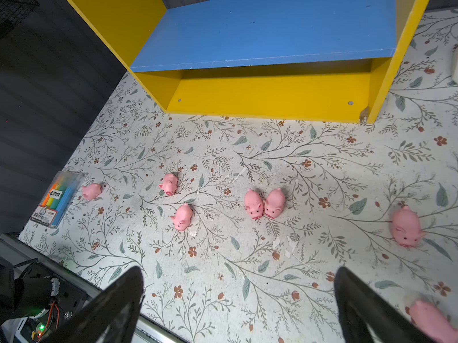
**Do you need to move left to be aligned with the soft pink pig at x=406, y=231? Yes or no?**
no

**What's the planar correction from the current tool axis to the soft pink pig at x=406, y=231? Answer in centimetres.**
Shift 22.6 cm to the right and 10.1 cm down.

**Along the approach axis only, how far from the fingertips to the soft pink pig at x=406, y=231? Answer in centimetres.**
Close to 12.9 cm.

